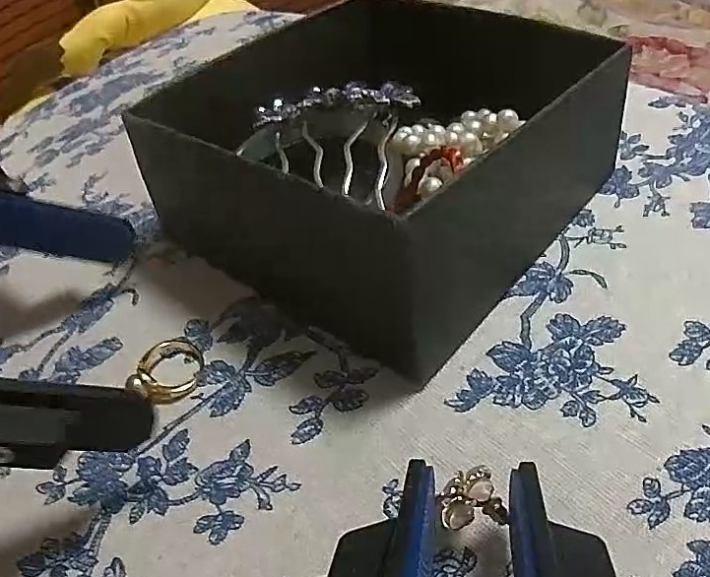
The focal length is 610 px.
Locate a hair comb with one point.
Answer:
(338,126)

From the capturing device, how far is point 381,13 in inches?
9.83

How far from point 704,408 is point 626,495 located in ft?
0.12

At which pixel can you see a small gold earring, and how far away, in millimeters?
[466, 493], 128 millimeters

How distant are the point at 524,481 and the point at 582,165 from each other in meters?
0.12

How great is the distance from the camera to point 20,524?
15.1cm

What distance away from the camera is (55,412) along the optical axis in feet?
0.41

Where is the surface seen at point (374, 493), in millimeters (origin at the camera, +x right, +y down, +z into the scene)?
(4, 50, 143)

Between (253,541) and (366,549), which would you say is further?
(253,541)

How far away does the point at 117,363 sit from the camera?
7.52 inches

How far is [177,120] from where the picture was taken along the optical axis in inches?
8.37

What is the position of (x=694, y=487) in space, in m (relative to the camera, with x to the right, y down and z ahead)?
(0.082, 0.049, 0.126)

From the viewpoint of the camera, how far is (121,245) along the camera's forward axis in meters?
0.20

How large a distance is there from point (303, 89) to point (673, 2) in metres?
1.29

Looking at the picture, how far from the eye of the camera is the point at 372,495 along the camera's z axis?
5.62 inches

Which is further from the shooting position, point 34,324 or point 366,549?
point 34,324

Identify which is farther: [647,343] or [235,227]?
[235,227]

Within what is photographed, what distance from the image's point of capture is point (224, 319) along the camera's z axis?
0.20 meters

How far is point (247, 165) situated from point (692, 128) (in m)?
0.20
